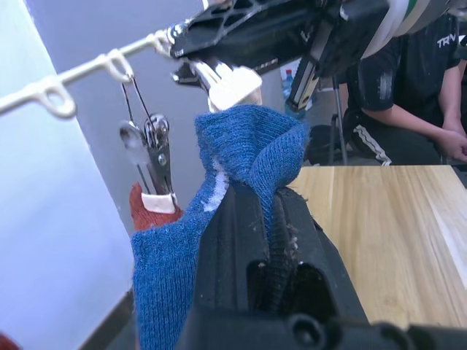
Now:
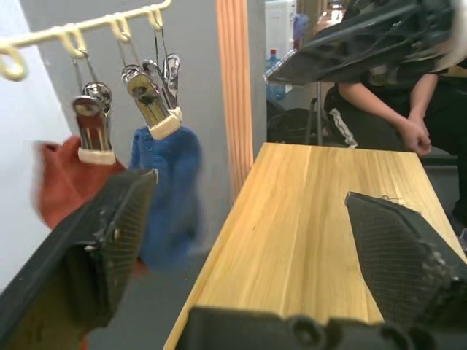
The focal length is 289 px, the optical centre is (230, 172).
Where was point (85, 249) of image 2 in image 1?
on the gripper
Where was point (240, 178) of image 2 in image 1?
hidden
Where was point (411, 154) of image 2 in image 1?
[445, 166]
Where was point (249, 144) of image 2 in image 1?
hidden
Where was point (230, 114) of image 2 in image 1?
hidden
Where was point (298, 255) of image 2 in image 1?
hidden
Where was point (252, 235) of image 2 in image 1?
hidden
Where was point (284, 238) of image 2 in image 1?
hidden
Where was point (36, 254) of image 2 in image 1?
on the gripper
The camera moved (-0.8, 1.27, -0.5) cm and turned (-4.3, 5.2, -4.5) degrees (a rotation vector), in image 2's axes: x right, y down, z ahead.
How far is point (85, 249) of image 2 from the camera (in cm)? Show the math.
In image 1: it moves with the camera, so can't triangulate
Depth by eye: about 6.1 cm
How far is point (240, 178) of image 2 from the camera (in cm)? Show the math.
In image 1: hidden, so can't triangulate
Depth by eye: about 50.4 cm
